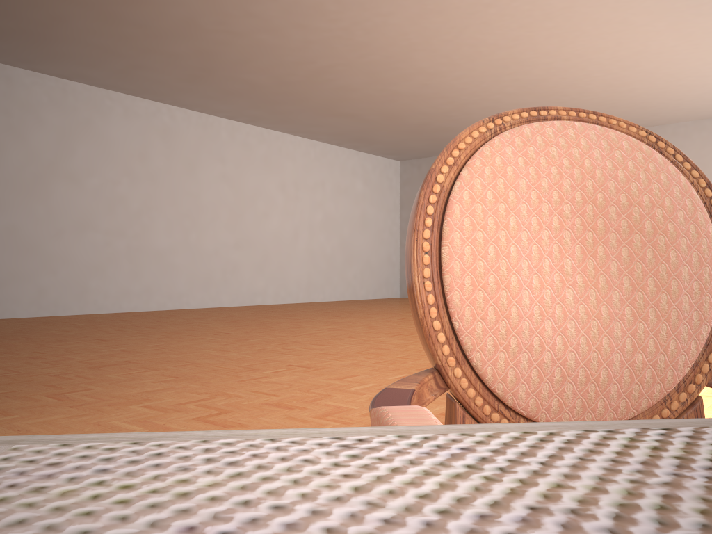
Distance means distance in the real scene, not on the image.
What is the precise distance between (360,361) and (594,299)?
4.44 meters

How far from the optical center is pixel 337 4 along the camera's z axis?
24.7ft

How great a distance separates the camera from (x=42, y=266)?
10.2m

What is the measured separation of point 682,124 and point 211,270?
1060 cm

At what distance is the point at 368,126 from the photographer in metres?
13.8

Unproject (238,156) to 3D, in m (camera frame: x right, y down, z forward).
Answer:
(-2.54, -2.55, 13.38)

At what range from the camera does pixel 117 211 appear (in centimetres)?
1118

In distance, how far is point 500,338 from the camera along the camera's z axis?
66 cm

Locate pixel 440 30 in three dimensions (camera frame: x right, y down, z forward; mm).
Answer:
(1143, -3294, 8339)

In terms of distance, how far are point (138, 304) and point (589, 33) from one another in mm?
8773

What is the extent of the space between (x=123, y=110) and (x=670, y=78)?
31.4ft

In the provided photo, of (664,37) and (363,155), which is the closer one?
(664,37)

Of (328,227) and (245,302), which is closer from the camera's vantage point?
(245,302)

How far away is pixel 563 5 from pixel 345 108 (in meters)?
5.49

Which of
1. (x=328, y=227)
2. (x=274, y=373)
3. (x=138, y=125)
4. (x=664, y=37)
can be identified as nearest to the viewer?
(x=274, y=373)

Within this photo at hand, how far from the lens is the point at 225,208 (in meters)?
13.1

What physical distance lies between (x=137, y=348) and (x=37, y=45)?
5555mm

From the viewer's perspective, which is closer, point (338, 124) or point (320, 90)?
point (320, 90)

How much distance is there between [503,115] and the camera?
0.74m

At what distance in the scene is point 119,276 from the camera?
11210 millimetres

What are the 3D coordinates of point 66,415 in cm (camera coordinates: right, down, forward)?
(-147, 72, 313)

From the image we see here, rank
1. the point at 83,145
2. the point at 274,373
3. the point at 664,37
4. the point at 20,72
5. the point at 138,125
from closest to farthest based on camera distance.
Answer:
the point at 274,373 → the point at 664,37 → the point at 20,72 → the point at 83,145 → the point at 138,125

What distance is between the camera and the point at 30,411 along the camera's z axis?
3212 mm
